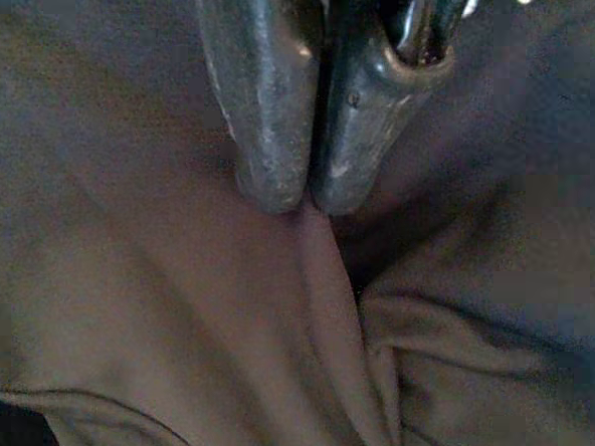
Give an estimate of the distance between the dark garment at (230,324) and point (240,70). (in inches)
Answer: 3.1 inches.
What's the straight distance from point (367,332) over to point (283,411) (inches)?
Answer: 1.3 inches.
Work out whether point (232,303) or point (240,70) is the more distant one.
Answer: Point (232,303).
